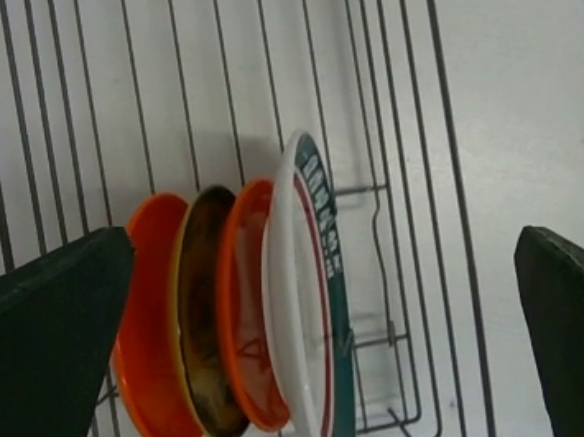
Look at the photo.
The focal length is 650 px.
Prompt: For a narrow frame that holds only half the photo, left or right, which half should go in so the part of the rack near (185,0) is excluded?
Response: Right.

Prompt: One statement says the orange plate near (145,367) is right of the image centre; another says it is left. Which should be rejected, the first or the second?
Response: The first.

